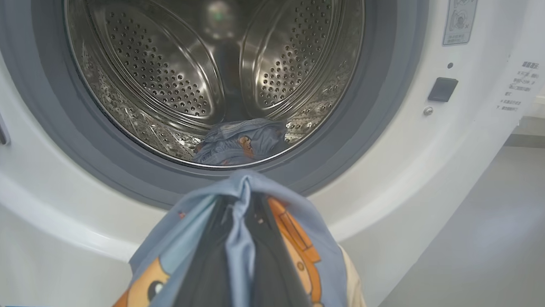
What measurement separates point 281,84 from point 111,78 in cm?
37.5

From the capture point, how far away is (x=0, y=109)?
0.618ft

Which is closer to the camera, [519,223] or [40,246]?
[40,246]

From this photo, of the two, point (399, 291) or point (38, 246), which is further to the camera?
point (399, 291)

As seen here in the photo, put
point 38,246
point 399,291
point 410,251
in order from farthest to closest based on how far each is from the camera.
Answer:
1. point 399,291
2. point 410,251
3. point 38,246

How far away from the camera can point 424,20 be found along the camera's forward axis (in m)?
0.217

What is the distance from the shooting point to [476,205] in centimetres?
90.3

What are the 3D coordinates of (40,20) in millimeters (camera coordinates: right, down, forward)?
(-174, -100, 171)

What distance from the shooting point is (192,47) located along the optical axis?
0.523m

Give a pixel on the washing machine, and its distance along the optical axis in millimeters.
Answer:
(438,181), 304 millimeters

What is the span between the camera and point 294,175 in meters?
0.301

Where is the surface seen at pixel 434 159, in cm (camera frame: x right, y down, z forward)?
(17.4, 0.6, 29.5)

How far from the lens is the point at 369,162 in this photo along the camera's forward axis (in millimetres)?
297

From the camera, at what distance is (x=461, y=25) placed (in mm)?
225

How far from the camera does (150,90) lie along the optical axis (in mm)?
565

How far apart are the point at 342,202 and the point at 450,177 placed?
12.0 centimetres

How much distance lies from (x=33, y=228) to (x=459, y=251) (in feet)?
2.924

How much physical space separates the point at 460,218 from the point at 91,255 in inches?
37.48
